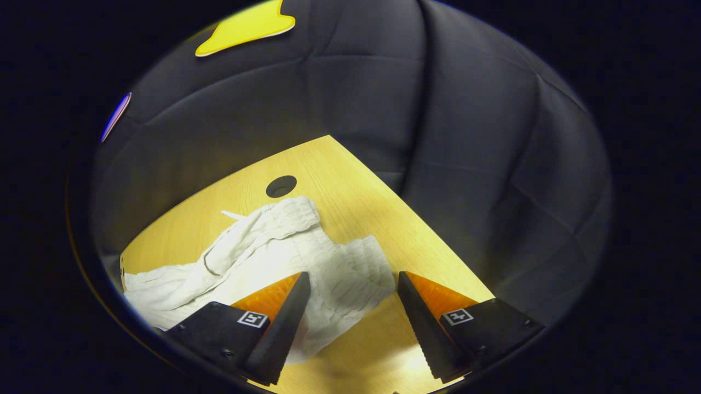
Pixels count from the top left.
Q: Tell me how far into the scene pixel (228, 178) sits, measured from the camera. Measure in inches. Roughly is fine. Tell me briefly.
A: Relative to the camera, pixel (228, 178) sits at a depth of 14 inches.
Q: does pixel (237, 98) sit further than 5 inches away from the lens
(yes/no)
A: Yes
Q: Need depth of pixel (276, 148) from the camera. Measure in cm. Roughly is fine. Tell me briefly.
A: Measured from the camera, pixel (276, 148) is 40 centimeters away.
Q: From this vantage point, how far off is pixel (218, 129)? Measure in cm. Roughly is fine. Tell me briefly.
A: Measured from the camera, pixel (218, 129) is 26 centimeters away.
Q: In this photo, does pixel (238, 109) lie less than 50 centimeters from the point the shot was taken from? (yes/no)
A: Yes
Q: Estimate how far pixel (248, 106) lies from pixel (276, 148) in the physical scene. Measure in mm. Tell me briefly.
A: Taking depth into account, pixel (276, 148) and pixel (248, 106) are 152 millimeters apart.
